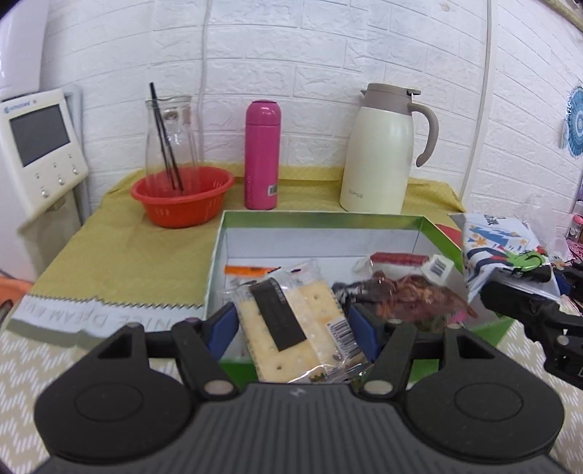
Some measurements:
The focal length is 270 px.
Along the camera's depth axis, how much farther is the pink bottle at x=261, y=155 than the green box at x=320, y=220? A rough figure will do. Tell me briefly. Roughly 110 millimeters farther from the camera.
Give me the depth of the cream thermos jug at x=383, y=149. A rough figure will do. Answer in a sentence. It's about 449 millimeters away.
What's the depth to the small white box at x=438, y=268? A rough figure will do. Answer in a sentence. The camera is 282 millimeters from the small white box at x=438, y=268.
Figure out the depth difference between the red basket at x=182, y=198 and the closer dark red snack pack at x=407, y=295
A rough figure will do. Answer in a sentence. Depth difference is 134 millimeters.
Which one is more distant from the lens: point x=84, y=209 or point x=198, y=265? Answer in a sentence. Point x=84, y=209 is further away.
